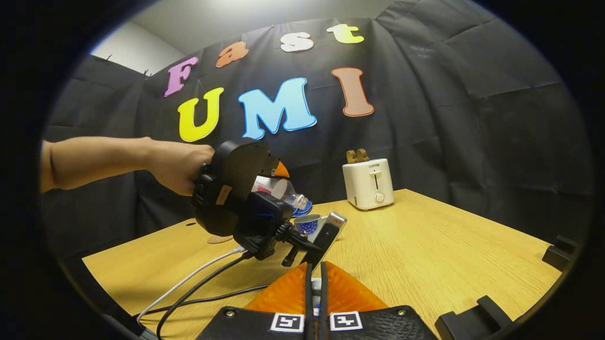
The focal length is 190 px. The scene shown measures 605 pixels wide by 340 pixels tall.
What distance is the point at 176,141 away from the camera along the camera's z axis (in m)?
0.838

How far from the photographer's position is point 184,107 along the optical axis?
2.822ft

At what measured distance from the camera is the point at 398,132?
746 millimetres

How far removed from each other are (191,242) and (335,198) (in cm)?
59.0

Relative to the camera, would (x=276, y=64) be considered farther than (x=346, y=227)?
Yes

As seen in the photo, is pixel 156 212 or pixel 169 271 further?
pixel 156 212

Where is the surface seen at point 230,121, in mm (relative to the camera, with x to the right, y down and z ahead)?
(-350, -272, 828)

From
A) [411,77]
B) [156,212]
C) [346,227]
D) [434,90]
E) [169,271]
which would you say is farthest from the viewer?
[156,212]

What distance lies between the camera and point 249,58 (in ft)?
2.861

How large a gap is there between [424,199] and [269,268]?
0.509 metres

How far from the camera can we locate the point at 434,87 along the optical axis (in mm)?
592

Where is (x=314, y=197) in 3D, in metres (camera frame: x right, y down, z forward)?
(0.049, 0.133, 0.772)

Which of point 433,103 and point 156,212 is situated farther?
point 156,212

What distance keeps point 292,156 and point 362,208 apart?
0.394 metres

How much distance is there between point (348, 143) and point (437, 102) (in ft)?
1.528

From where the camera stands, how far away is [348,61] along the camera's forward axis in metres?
0.802

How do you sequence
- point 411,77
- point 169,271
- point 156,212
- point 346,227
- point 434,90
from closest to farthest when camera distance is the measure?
point 169,271 → point 346,227 → point 434,90 → point 411,77 → point 156,212

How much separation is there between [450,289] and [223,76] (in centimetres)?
124.1

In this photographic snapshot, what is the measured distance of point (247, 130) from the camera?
814 mm

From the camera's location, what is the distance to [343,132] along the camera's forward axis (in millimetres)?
777

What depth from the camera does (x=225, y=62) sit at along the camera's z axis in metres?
0.895

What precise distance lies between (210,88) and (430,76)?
1136 millimetres

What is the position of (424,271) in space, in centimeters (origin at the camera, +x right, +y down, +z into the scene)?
(15.5, 14.5, 16.4)
